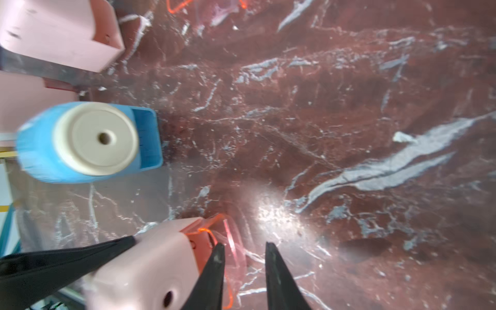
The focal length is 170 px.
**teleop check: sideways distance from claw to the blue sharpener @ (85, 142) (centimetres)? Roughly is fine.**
10 centimetres left, roughly.

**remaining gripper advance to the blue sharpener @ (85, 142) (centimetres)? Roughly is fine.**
Estimated 4 centimetres.

